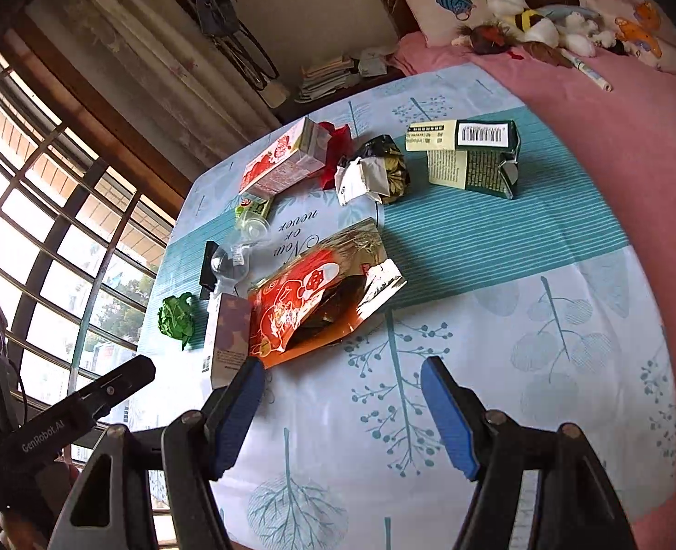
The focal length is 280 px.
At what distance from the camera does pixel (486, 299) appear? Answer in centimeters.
Maybe 18.7 centimetres.
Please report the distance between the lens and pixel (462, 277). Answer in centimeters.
It's roughly 20.4 centimetres from the lens.
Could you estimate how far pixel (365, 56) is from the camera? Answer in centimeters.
Around 88.2 centimetres.
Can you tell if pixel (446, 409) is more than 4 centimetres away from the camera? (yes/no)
yes
